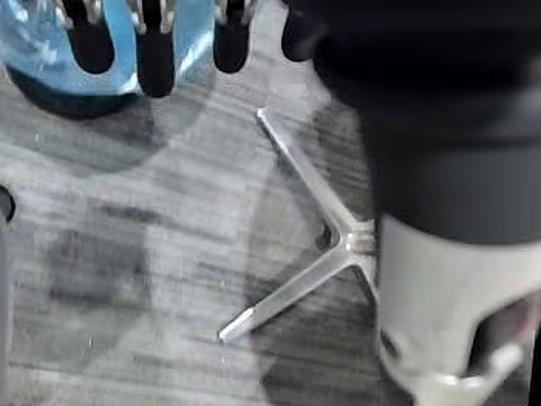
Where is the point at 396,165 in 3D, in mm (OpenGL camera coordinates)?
(20, 6, -81)

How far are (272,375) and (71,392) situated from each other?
10.59 inches

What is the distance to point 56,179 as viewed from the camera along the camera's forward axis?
0.526 metres

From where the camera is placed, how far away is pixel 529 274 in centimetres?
9.0

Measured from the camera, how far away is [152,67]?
0.161 meters

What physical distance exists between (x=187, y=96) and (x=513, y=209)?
0.576 meters

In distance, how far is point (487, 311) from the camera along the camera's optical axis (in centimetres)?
9.8

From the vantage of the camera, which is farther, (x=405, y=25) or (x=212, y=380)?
(x=212, y=380)

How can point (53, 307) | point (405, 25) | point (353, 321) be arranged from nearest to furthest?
point (405, 25) < point (53, 307) < point (353, 321)

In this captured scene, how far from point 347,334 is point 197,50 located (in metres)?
0.530

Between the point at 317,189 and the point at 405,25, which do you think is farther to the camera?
the point at 317,189

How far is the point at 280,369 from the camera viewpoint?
67.2 centimetres

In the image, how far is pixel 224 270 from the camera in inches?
25.03

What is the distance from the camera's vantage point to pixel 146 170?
0.583 meters

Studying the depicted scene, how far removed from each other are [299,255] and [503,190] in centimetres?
62.1

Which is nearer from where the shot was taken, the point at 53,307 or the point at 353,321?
the point at 53,307

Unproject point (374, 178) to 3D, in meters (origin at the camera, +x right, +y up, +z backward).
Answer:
(0.018, 0.005, -0.089)

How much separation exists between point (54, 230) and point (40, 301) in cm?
8.3

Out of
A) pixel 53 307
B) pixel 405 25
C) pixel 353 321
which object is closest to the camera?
pixel 405 25

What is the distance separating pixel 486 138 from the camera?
7.0 centimetres

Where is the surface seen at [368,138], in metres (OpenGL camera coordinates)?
(0.016, 0.011, -0.081)

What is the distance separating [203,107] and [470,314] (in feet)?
1.853

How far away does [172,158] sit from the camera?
0.602 metres
